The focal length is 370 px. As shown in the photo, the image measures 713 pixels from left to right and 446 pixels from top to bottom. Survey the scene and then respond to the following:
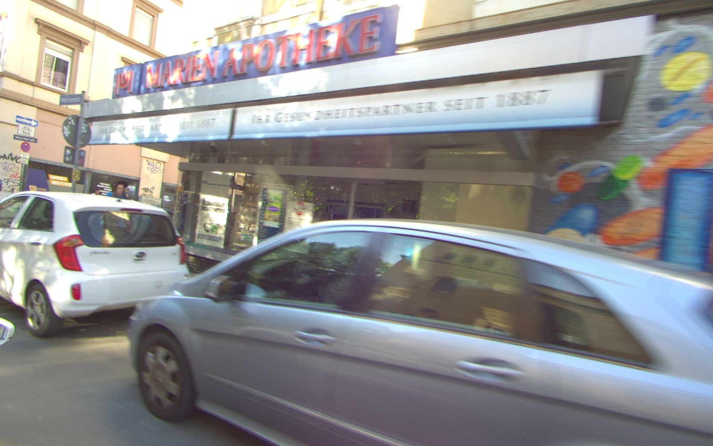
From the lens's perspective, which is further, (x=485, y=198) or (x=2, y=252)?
(x=485, y=198)

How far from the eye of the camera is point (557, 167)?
4575mm

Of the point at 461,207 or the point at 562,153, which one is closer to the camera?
the point at 562,153

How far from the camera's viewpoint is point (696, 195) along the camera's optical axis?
3898 mm

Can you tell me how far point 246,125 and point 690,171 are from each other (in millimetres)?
5413

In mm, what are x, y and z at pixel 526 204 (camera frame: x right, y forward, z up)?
(2463, 5353, 397)

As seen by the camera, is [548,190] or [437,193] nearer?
[548,190]

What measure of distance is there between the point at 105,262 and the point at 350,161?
5.60m

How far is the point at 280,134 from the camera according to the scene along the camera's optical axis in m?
4.87

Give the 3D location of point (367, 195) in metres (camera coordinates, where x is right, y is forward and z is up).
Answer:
(0.31, 12.44, 1.24)

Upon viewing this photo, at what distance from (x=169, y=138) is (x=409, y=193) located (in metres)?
6.80

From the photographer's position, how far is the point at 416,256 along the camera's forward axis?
6.52 feet

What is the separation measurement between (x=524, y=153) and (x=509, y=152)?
0.33 m

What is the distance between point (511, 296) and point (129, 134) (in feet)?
23.8

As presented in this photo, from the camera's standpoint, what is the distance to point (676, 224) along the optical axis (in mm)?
3974

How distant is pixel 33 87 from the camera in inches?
655

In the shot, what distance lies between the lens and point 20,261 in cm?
400

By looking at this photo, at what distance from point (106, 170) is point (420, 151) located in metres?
19.4

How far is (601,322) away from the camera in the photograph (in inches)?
94.5

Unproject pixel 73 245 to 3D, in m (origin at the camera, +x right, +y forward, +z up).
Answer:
(-2.99, 3.86, -0.13)

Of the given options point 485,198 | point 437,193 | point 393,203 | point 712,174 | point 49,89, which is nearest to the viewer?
point 712,174

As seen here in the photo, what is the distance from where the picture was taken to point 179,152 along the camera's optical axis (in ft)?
36.2

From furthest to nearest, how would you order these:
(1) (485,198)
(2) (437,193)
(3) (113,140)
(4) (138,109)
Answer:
(3) (113,140) → (4) (138,109) → (2) (437,193) → (1) (485,198)
